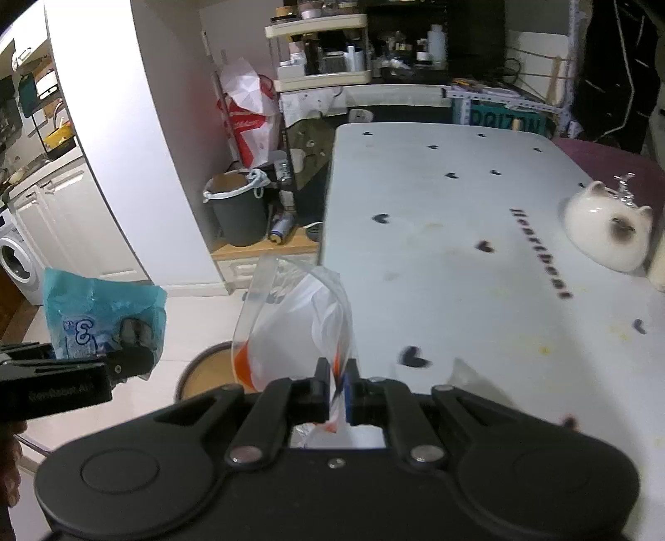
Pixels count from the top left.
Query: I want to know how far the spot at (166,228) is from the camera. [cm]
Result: Roughly 115.7 centimetres.
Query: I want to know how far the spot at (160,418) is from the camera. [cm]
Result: Roughly 6.4 centimetres.
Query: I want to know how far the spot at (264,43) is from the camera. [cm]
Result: Roughly 100.1 centimetres.
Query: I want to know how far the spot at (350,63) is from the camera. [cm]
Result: Roughly 81.9 centimetres.
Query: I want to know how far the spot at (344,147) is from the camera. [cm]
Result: Roughly 71.7 centimetres.
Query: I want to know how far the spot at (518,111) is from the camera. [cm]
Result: Roughly 81.0 centimetres.
